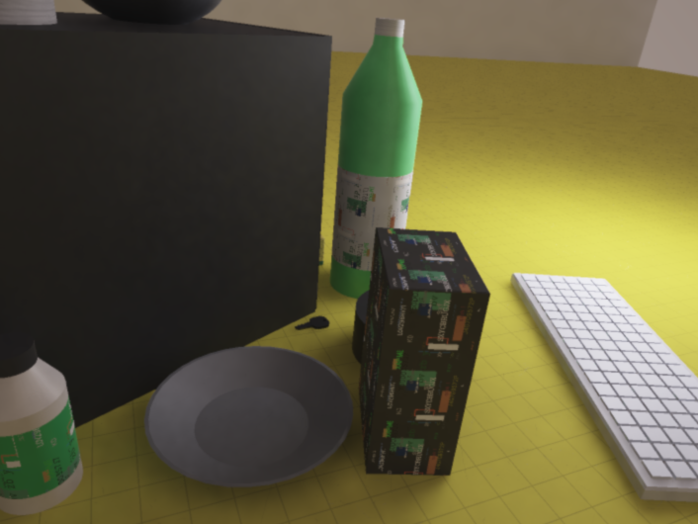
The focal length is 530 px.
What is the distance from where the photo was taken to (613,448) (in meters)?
0.445

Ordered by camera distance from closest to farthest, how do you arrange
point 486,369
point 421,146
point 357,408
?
point 357,408
point 486,369
point 421,146

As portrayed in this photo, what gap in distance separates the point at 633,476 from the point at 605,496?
0.099 ft

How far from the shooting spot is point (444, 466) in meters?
0.407

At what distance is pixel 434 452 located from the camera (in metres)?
0.400

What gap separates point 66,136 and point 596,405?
1.568ft

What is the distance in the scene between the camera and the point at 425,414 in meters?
0.384

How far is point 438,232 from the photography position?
427 millimetres

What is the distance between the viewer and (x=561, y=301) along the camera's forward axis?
0.650 metres

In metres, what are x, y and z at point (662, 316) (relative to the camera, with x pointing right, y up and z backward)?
(0.396, -0.069, -0.669)

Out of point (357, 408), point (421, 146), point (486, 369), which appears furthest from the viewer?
point (421, 146)

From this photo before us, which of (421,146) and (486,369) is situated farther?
(421,146)

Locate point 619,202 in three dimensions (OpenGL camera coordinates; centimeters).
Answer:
(55.8, 12.3, -109.5)

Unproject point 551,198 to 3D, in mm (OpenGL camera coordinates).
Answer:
(412, 130, -1083)

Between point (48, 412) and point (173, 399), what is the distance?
0.381 ft

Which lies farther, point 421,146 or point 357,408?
point 421,146

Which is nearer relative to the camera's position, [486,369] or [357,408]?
[357,408]

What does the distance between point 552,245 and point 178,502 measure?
684 mm

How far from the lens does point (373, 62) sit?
0.555m

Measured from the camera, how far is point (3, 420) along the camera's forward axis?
321mm

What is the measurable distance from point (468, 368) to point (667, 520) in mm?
194

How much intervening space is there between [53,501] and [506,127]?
5.489 feet

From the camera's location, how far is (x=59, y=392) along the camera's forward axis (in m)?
0.346
